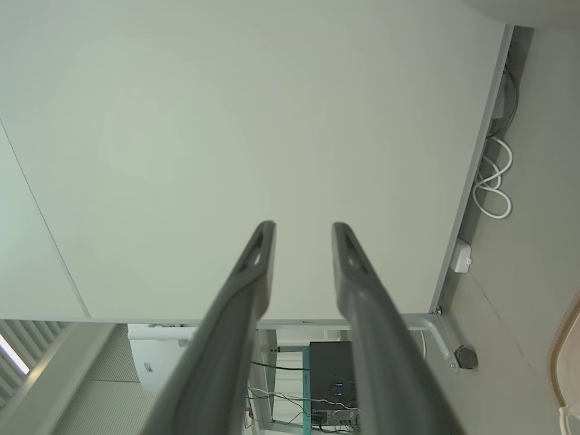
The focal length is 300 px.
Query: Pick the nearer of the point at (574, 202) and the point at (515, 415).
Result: the point at (574, 202)
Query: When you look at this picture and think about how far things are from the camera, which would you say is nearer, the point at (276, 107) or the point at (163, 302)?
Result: the point at (276, 107)
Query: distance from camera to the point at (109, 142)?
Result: 714mm
